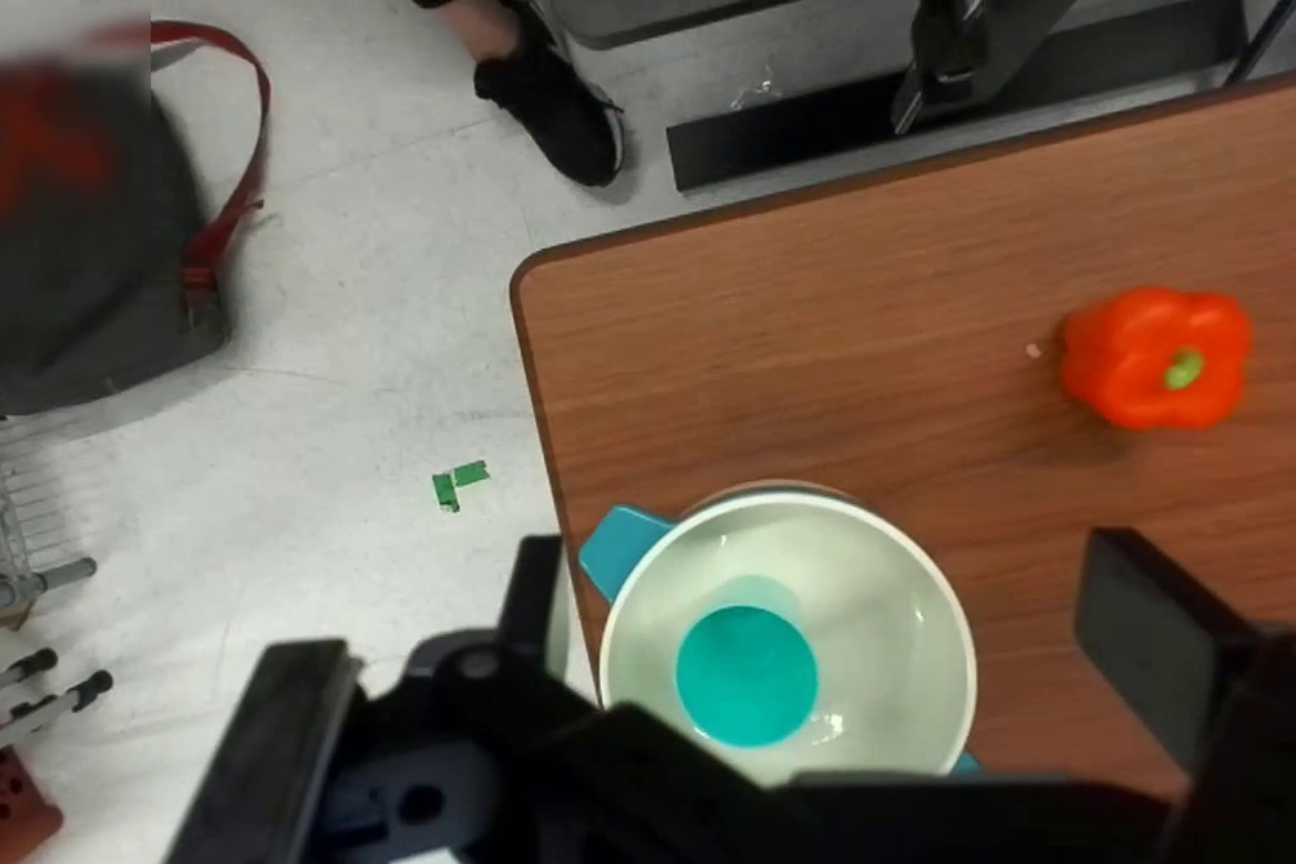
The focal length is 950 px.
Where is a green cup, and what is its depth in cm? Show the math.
Position in the image: (746, 678)
Opposite edges: (675, 676), (818, 676)
Apparent size = 818 - 675 = 143 px
Physical size ≈ 5.5 cm
Distance = focal length × physical size / apparent size = 950 × 5.5 / 143 = 36.5 cm
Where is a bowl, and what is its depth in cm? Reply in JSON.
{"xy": [889, 644], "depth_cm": 36.9}
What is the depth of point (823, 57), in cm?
105.6
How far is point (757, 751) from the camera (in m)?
0.38
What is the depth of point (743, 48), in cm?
106.5
